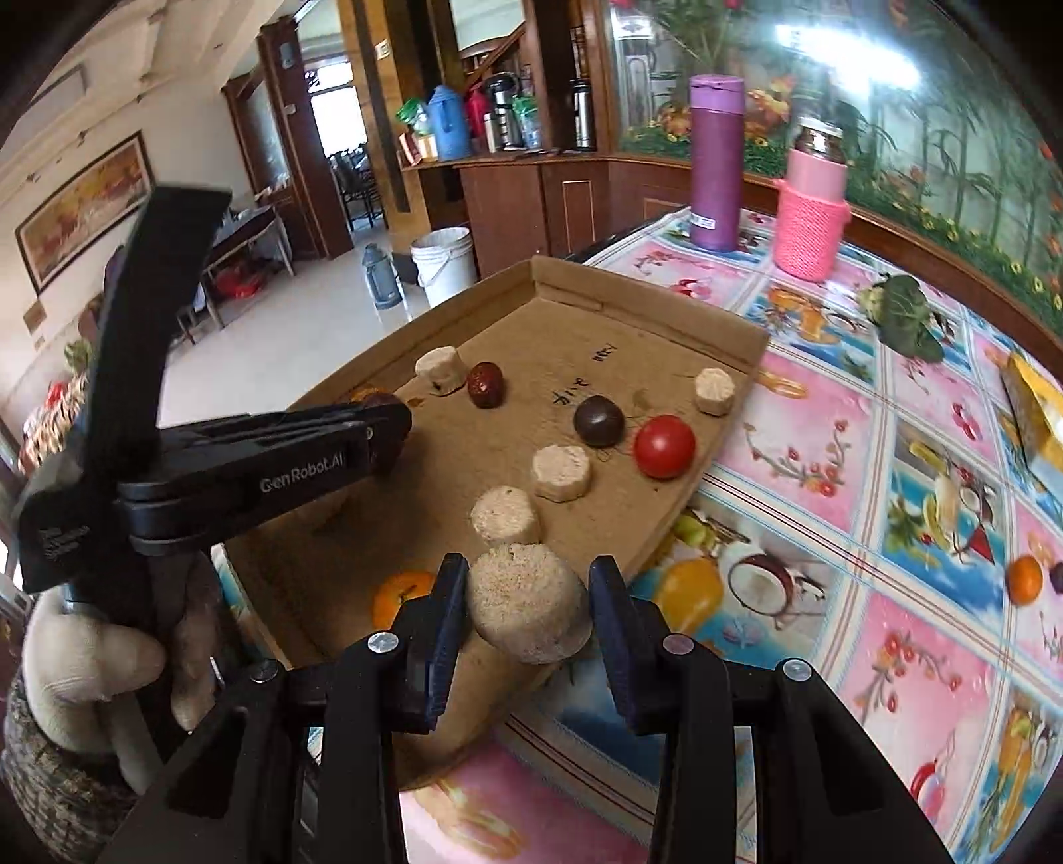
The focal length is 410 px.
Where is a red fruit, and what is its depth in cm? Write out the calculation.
Position in the image: (666, 445)
Endpoints: (641, 471), (687, 425)
Apparent size = sqrt((687 - 641)**2 + (471 - 425)**2) = 65 px
Actual size ~ 3.1 cm
Distance from the camera = focal length * actual size / apparent size = 410 * 3.1 / 65 = 19.6 cm
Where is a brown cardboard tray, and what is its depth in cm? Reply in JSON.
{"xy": [566, 331], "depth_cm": 29.1}
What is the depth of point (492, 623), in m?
0.103
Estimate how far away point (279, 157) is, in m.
2.572
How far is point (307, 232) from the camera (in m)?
2.873
